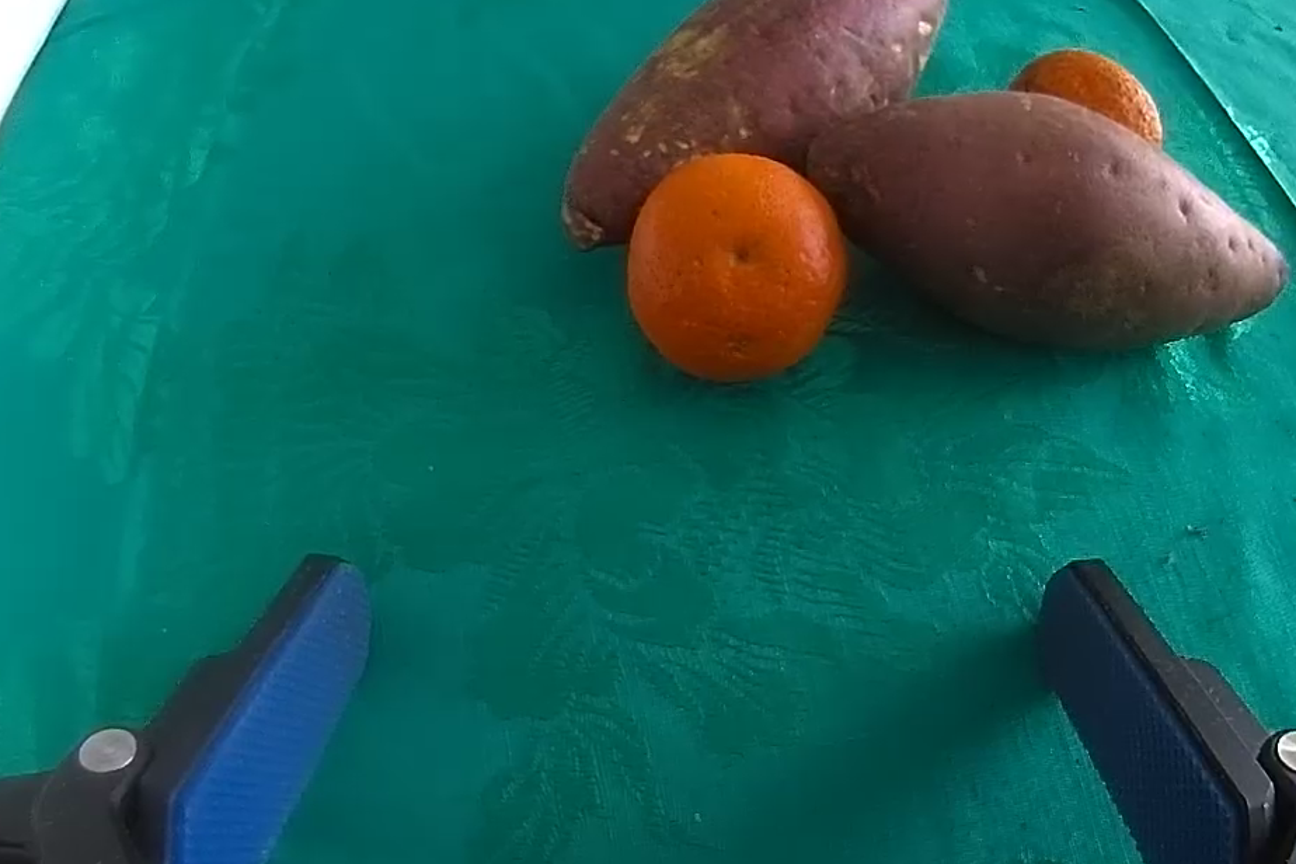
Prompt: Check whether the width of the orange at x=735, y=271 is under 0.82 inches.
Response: Nope

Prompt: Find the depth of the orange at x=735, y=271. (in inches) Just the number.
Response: 4.7

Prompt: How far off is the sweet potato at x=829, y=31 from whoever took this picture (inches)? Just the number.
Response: 5.5

